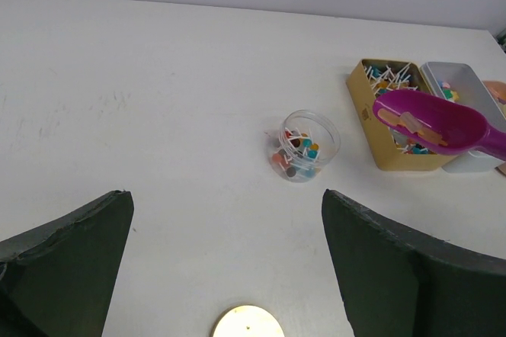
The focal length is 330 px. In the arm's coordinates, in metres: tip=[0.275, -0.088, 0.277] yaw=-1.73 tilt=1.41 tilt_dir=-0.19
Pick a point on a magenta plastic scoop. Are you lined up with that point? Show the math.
Magenta plastic scoop: pixel (445, 125)
Where the gripper would land if it went straight down: (180, 290)
Error right in the picture ≈ 0.278 m
Error up in the picture ≈ 0.164 m
Picture right, in the arm's axes = (cos(yaw), sin(yaw)) = (cos(-1.73), sin(-1.73)) = (-0.159, -0.987)
Picture up, in the arm's axes = (-sin(yaw), cos(yaw)) = (0.987, -0.159)
Move = error right × picture right + error up × picture up = 0.278 × (-0.159, -0.987) + 0.164 × (0.987, -0.159) = (0.118, -0.300) m
Target = tip + move = (0.275, -0.088) + (0.118, -0.300) = (0.393, -0.388) m
Distance to move = √(0.118² + (-0.300)²) = 0.322 m
Lined up (within 0.02 m)? 0.322 ≥ 0.02, so no
